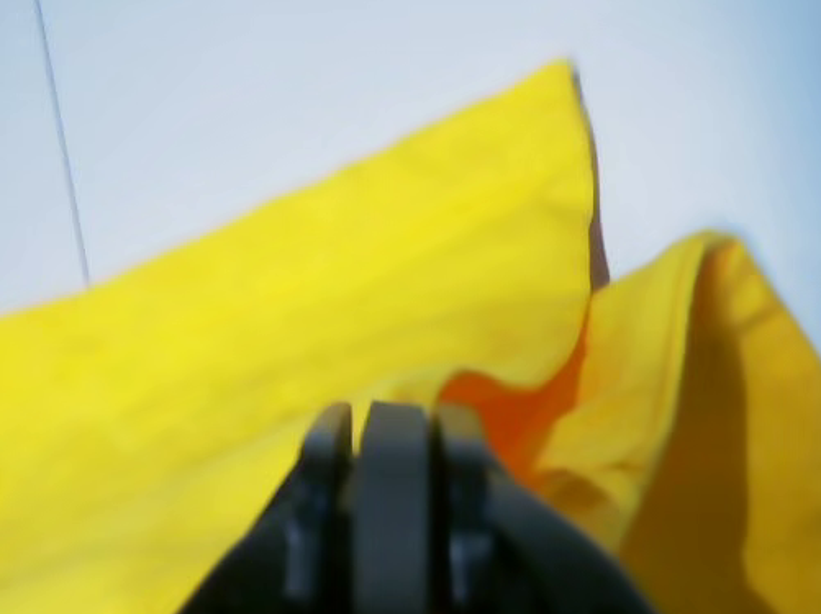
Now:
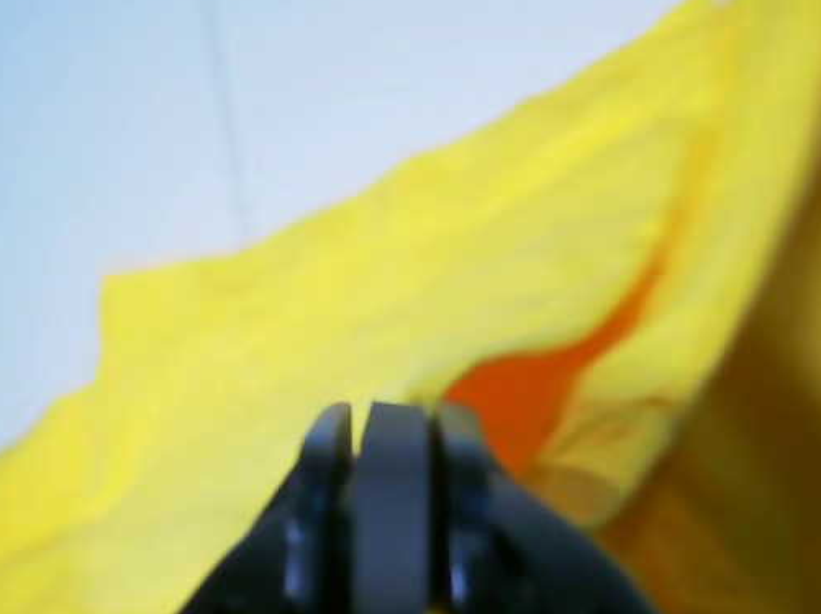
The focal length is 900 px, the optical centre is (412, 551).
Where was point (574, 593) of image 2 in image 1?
on the gripper
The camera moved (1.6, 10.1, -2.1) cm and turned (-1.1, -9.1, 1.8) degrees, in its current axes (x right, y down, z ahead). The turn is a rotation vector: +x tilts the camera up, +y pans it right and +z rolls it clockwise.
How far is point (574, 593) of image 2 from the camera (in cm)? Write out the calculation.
Match in image 1: it moves with the camera, so can't triangulate
Depth by eye ≈ 8.6 cm
